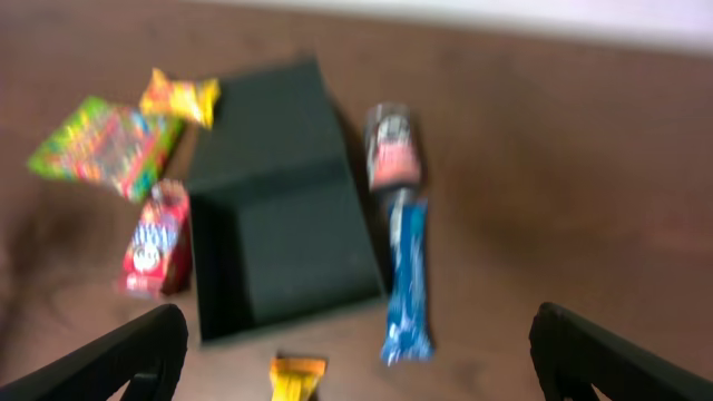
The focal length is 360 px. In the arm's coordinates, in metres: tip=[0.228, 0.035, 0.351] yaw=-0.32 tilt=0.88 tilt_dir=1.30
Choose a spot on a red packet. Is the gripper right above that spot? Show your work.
Red packet: at (157, 257)
Going straight down, the gripper lands at: (373, 362)
Error right in the picture: about -0.258 m
Error up in the picture: about 0.112 m
Picture right, in the arm's axes = (cos(yaw), sin(yaw)) = (cos(-0.32), sin(-0.32)) = (0.949, -0.315)
Picture up, in the arm's axes = (-sin(yaw), cos(yaw)) = (0.315, 0.949)
Move = error right * picture right + error up * picture up = -0.258 * (0.949, -0.315) + 0.112 * (0.315, 0.949) = (-0.210, 0.188) m
Goal = tip + move = (0.228, 0.035) + (-0.210, 0.188) = (0.018, 0.223) m
Distance to move = sqrt((-0.210)^2 + 0.188^2) = 0.282 m
Lined up (within 0.02 m)? 0.282 >= 0.02, so no
